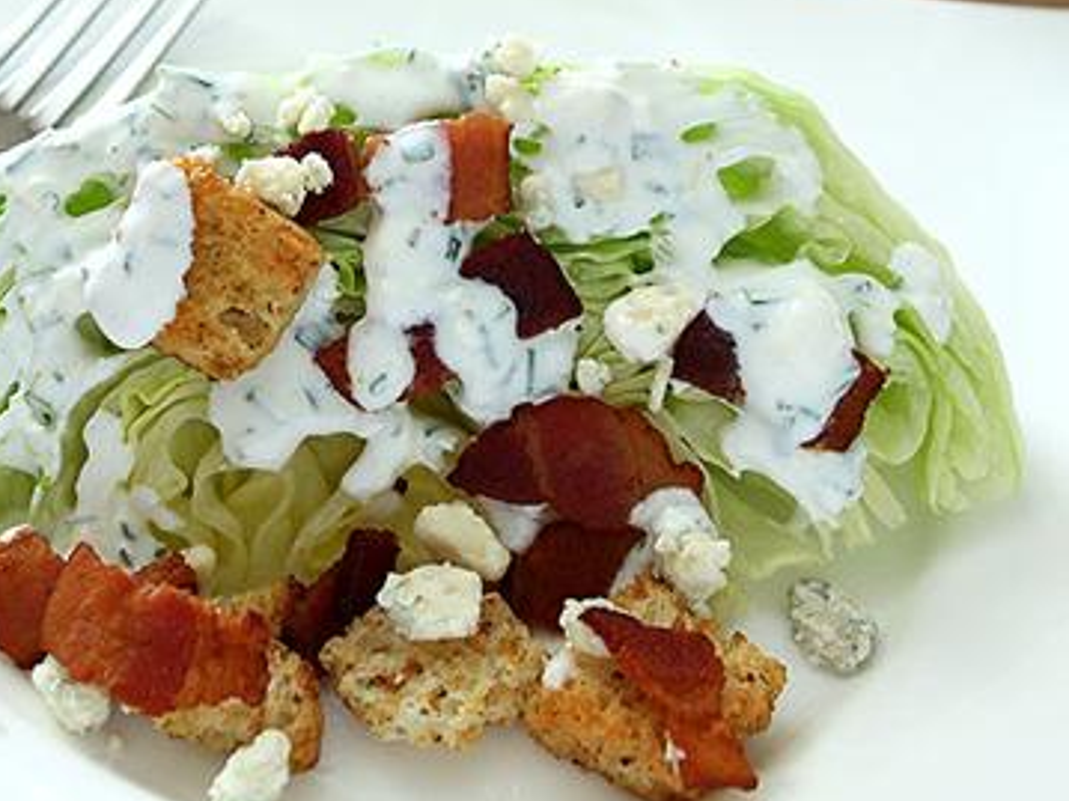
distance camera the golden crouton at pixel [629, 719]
54.3 centimeters
